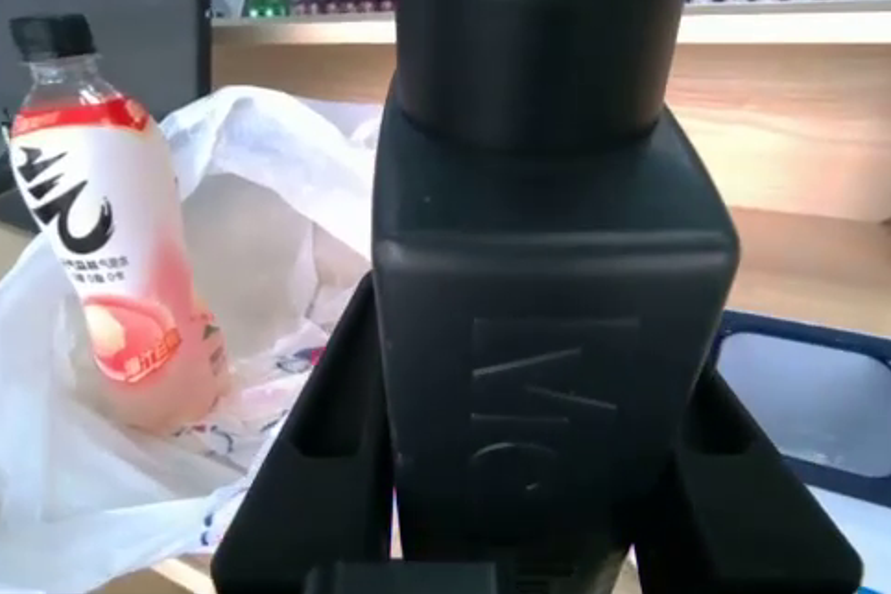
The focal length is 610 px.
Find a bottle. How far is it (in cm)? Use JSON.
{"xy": [87, 148], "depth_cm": 26.0}
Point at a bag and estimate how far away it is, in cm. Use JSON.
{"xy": [80, 498], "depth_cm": 26.5}
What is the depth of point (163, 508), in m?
0.24
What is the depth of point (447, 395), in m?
0.07
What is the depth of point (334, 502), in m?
0.07
